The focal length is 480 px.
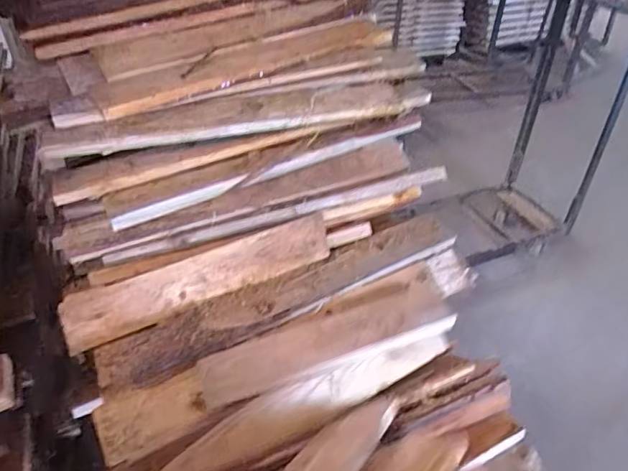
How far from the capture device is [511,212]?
2678 millimetres

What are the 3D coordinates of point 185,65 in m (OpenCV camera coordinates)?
(-0.189, -0.249, 0.711)

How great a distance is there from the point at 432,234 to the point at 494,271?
160.0 cm

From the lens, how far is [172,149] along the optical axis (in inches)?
27.36

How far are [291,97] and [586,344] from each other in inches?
73.77

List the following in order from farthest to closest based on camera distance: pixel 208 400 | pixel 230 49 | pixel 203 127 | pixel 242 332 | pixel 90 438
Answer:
pixel 90 438
pixel 230 49
pixel 203 127
pixel 242 332
pixel 208 400

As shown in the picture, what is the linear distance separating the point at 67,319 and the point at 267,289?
0.248 m

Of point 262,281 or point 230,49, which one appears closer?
point 262,281

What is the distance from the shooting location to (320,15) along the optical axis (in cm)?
81.5

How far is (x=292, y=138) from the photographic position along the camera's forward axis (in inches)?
28.76

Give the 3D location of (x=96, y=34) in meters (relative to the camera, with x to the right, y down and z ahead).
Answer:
(-0.311, -0.288, 0.694)

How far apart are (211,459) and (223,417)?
4.2 centimetres

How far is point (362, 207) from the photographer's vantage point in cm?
72.6

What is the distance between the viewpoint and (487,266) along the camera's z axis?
2212 mm

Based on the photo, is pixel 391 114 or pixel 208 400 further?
pixel 391 114

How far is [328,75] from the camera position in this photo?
2.552 feet

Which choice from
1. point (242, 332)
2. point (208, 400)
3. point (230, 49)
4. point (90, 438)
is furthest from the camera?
point (90, 438)

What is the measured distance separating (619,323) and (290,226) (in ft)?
6.181

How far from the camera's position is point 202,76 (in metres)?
0.694

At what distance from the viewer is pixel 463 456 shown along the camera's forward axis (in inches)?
21.07

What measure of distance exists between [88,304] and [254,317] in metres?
0.204

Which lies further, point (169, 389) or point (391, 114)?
point (391, 114)

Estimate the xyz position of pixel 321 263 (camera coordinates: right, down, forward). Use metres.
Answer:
(0.011, 0.039, 0.692)
